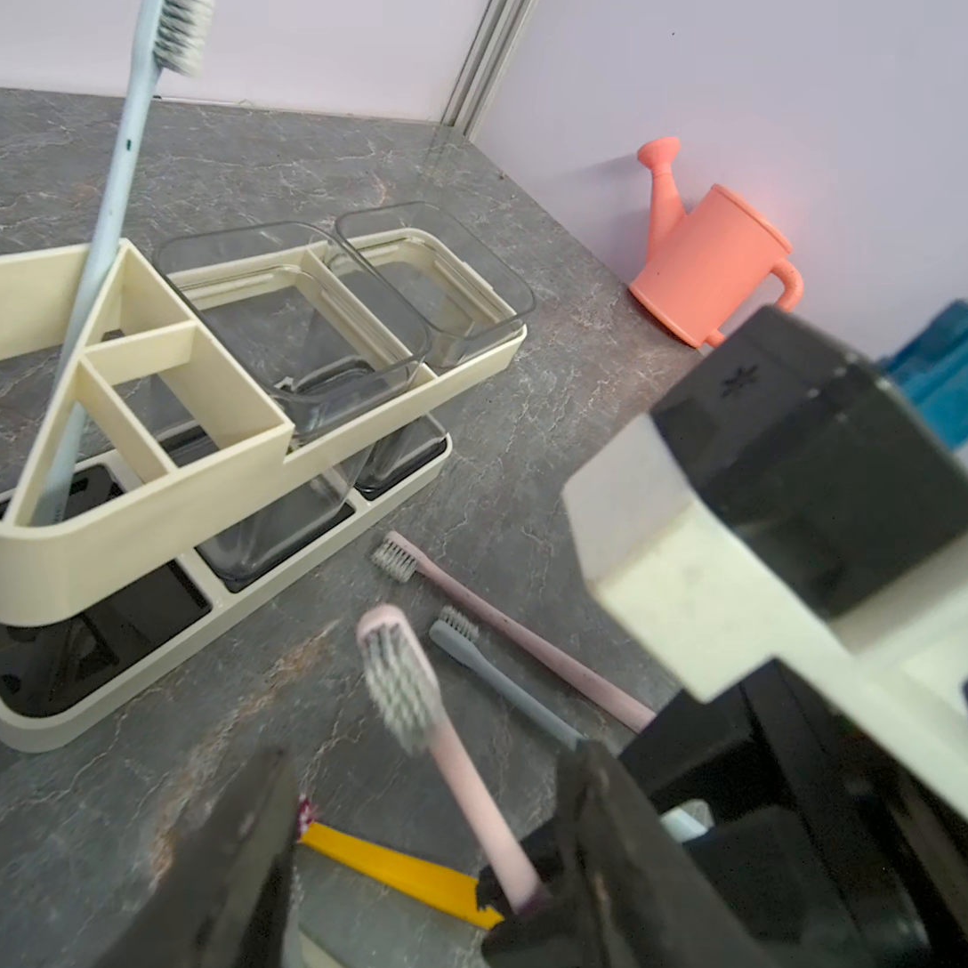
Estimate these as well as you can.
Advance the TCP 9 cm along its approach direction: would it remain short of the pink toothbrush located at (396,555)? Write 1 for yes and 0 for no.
1
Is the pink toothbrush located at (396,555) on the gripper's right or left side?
left
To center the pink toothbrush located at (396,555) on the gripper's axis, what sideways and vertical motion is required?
1.0 cm left, 8.8 cm down
